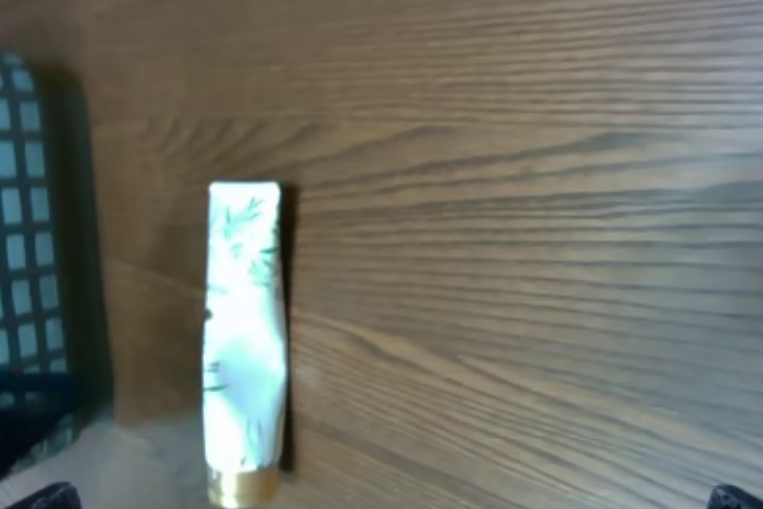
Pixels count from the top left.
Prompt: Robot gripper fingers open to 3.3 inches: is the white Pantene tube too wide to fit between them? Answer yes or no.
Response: no

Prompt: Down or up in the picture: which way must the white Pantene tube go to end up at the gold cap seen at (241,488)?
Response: down

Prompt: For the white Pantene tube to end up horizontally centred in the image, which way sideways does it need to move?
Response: right

